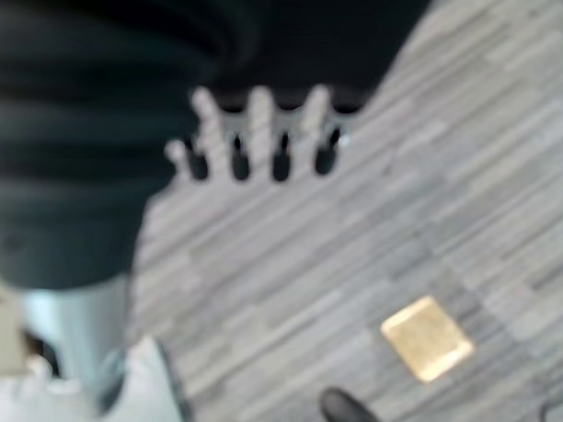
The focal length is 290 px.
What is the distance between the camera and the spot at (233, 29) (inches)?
3.1 inches
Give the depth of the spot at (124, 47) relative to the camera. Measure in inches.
2.7 inches
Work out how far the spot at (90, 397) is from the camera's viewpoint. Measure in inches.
5.5 inches
